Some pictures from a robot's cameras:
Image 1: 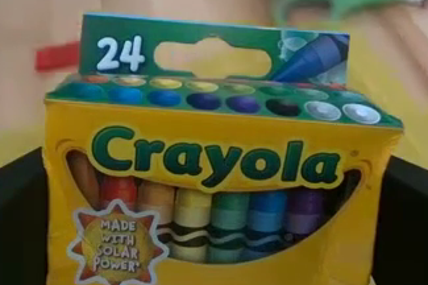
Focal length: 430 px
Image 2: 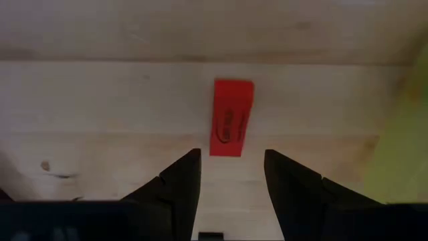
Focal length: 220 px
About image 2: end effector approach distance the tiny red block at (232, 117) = 0.016 m
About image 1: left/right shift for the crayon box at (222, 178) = Right by 0.001 m
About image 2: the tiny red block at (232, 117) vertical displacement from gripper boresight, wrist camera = Up by 0.017 m
